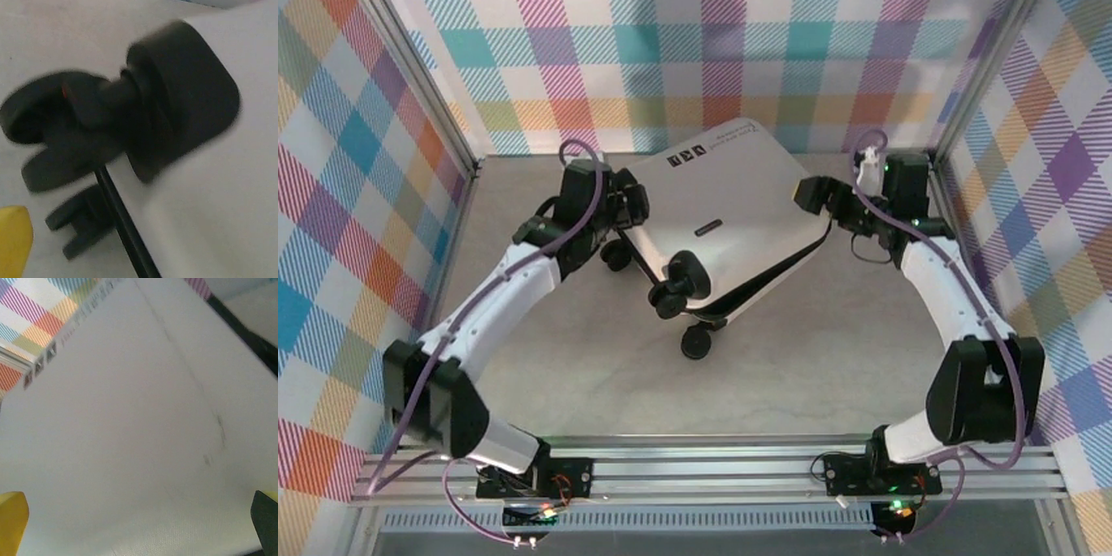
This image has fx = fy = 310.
Question: Which is more near to the fingers, the caster housing at (181, 95) or the wheel at (45, 116)?
A: the wheel
B: the caster housing
Answer: B

